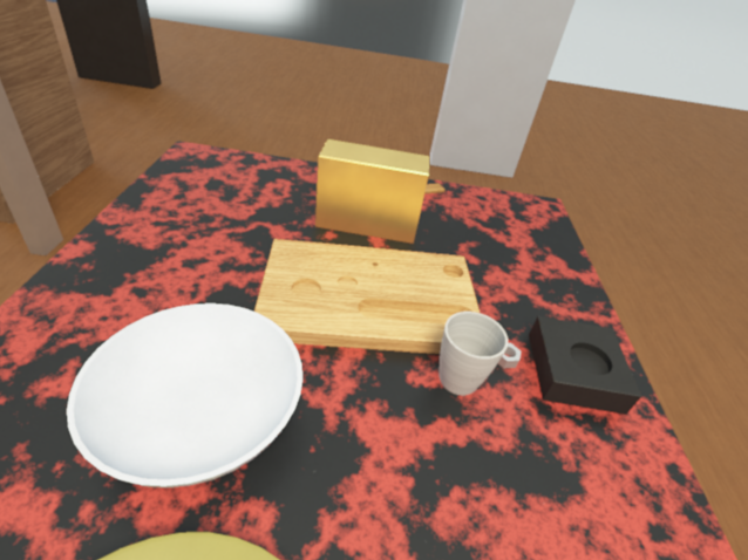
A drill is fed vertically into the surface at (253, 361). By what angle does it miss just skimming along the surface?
49 degrees
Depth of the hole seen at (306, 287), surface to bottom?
0.6 cm
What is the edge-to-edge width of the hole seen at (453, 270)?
2.2 cm
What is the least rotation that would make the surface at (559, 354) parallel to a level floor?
0 degrees
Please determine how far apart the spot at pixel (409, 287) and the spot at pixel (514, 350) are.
11.0 cm
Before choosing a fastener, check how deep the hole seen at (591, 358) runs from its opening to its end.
0.7 cm
